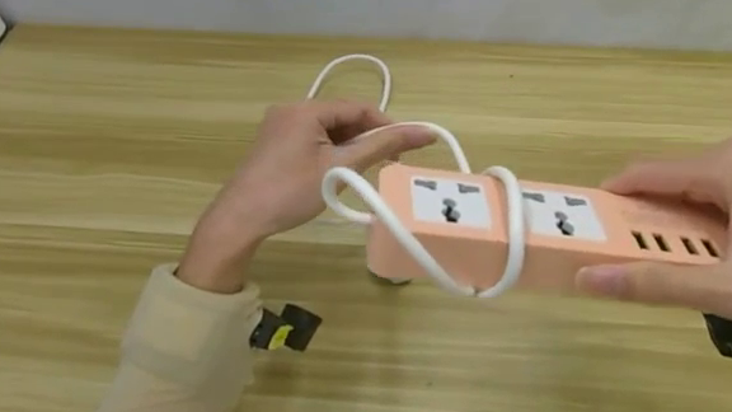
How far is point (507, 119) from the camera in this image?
63.6cm

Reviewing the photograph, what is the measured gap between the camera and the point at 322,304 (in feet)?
1.769

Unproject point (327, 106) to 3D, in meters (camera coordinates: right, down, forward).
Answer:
(-0.023, -0.066, 0.383)

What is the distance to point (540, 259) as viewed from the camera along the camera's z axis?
27.1cm

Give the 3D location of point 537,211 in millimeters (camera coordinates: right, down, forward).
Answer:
(74, 2, 285)

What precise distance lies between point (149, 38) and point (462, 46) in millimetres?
367

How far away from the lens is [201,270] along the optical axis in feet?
1.200

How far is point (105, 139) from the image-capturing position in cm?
64.2

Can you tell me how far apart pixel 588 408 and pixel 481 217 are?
0.289 metres

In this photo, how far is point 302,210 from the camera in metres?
0.366

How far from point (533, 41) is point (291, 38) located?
0.925 feet

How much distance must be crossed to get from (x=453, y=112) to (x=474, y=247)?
0.413 m

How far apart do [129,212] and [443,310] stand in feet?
0.965

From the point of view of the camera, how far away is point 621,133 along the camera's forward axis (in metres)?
0.600

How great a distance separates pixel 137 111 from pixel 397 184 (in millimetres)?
461

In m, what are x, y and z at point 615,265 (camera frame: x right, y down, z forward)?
(0.101, 0.026, 0.267)

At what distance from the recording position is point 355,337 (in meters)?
0.522

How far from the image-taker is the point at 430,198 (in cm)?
28.2
